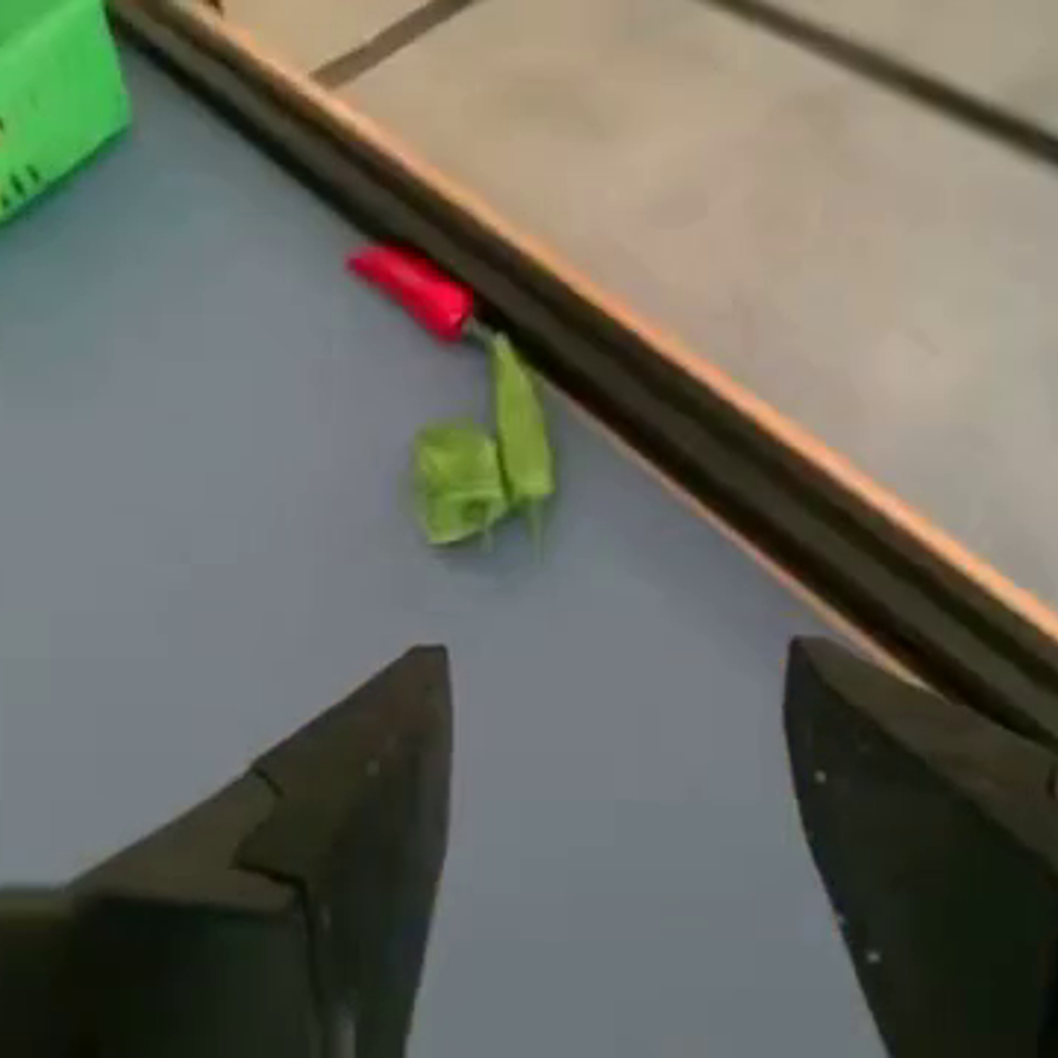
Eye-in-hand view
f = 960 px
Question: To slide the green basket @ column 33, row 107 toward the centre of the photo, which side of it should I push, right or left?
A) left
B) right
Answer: A

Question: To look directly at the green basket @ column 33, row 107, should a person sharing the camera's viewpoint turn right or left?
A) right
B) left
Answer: B

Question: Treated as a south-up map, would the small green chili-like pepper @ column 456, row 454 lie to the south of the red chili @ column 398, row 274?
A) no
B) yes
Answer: A

